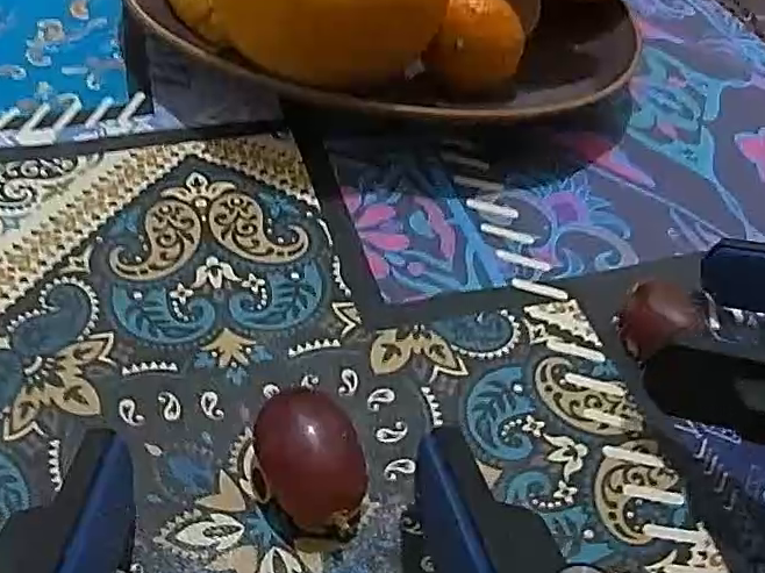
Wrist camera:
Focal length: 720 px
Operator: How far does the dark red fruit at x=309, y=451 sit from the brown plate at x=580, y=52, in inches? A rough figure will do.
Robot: 8 inches
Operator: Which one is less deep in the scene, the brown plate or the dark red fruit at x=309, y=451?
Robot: The dark red fruit
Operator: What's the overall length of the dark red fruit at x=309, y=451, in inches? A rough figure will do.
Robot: 1 inch
